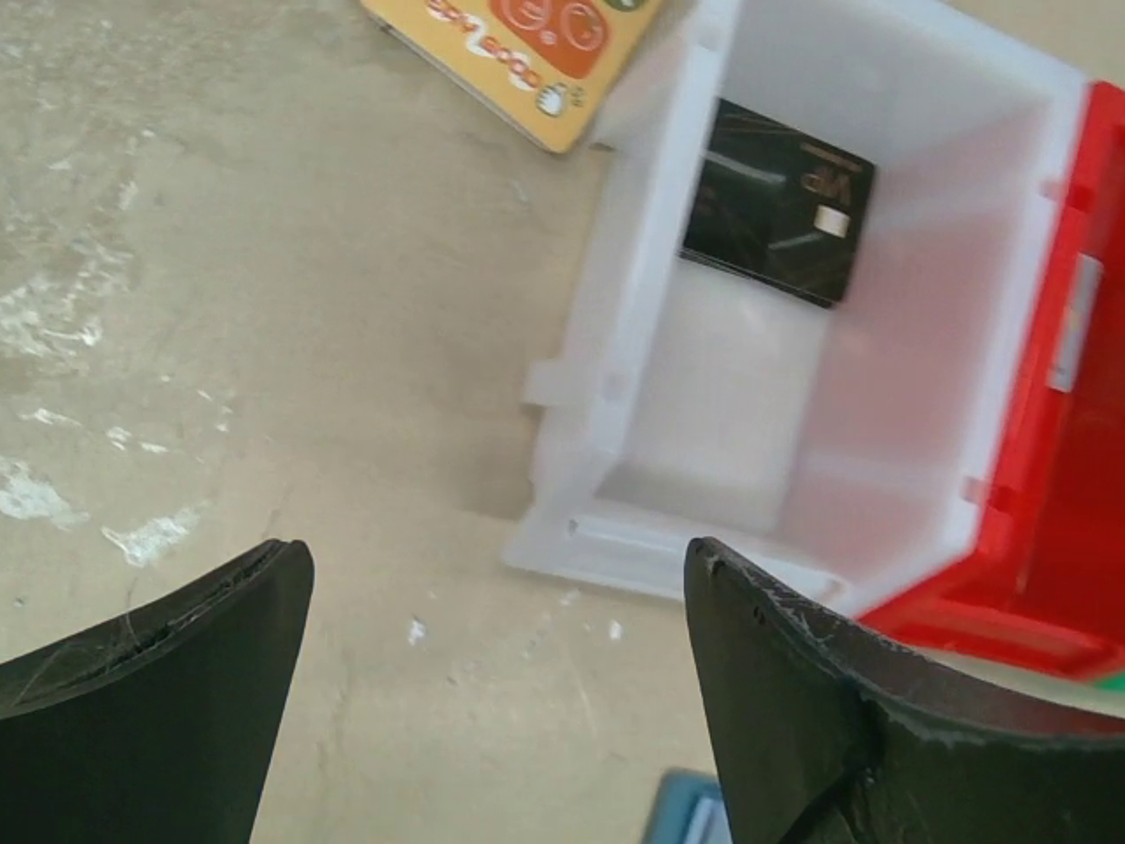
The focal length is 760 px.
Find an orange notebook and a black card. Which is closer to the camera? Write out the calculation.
Orange notebook: pixel (535, 53), depth: about 23.8 cm
Black card: pixel (783, 185), depth: about 26.8 cm
Comparison: 23.8 < 26.8
Closer: orange notebook
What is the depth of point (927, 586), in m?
0.226
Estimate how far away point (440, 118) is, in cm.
24.4
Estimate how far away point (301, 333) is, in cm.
23.7
